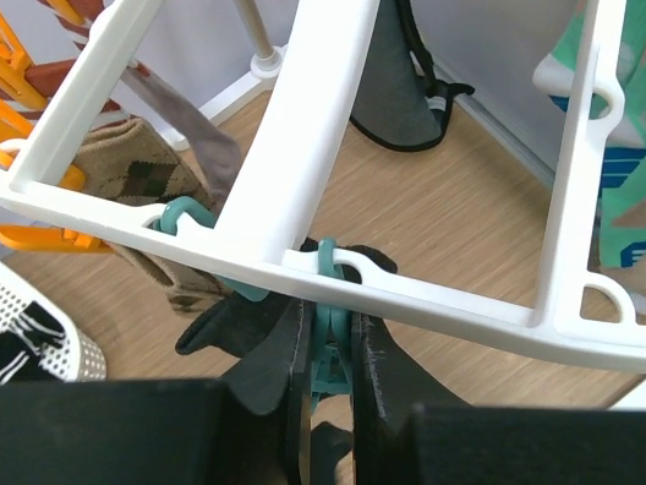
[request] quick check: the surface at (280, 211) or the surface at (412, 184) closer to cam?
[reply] It looks like the surface at (280, 211) is nearer.
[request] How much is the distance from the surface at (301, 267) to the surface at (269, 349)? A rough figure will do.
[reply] Approximately 3cm.
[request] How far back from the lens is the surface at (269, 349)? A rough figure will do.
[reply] About 10cm.
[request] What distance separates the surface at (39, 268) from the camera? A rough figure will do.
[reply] Maybe 66cm.
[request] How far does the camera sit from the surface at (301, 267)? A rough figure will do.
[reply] It's about 13cm away.
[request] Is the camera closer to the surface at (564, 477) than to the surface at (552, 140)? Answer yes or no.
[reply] yes
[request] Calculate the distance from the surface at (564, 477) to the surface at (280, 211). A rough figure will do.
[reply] About 11cm, straight-line.
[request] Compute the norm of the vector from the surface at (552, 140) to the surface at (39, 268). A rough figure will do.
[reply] Estimated: 68cm.
